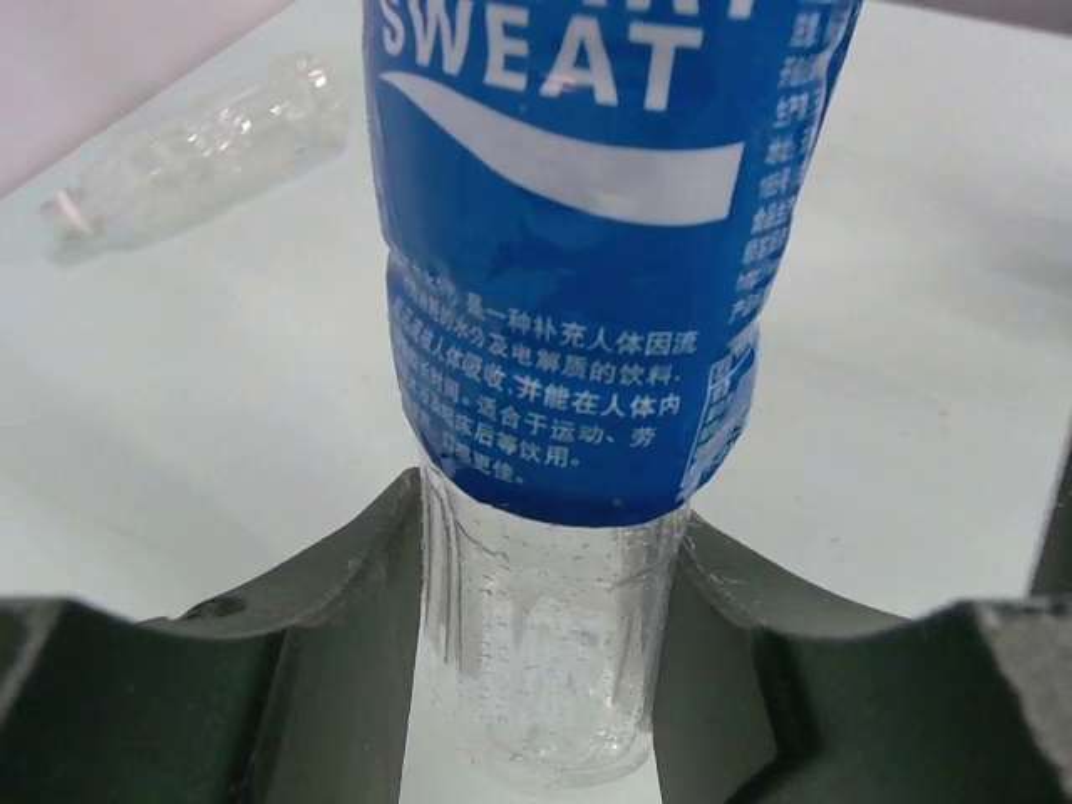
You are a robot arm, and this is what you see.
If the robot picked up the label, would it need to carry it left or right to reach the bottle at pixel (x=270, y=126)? left
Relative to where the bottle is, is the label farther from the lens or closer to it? closer
